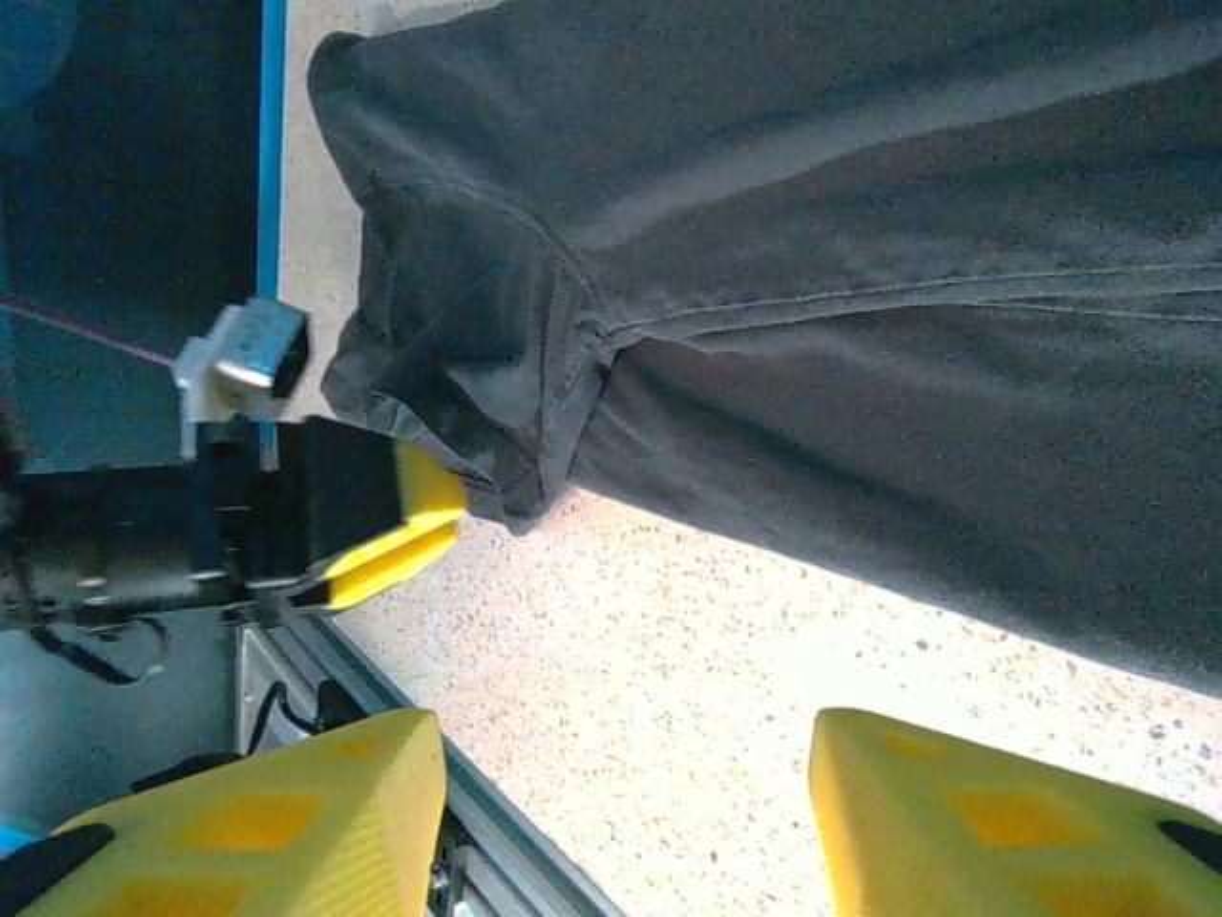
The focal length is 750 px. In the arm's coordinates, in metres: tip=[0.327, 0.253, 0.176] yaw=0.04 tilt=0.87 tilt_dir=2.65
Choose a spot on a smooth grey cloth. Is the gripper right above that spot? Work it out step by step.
Smooth grey cloth: at (842, 285)
Going straight down, the gripper lands at: (1042, 565)
Gap right in the image ≈ -0.059 m
Gap up in the image ≈ 0.083 m
Image right, in the arm's axes = (cos(yaw), sin(yaw)) = (cos(0.04), sin(0.04)) = (0.999, 0.040)
Image up, in the arm's axes = (-sin(yaw), cos(yaw)) = (-0.040, 0.999)
Move = gap right · image right + gap up · image up = -0.059 · (0.999, 0.040) + 0.083 · (-0.040, 0.999) = (-0.062, 0.081) m
Target = tip + move = (0.327, 0.253) + (-0.062, 0.081) = (0.265, 0.334) m
Distance to move = √((-0.062)² + 0.081²) = 0.102 m
Lined up (within 0.02 m)? 0.102 ≥ 0.02, so no
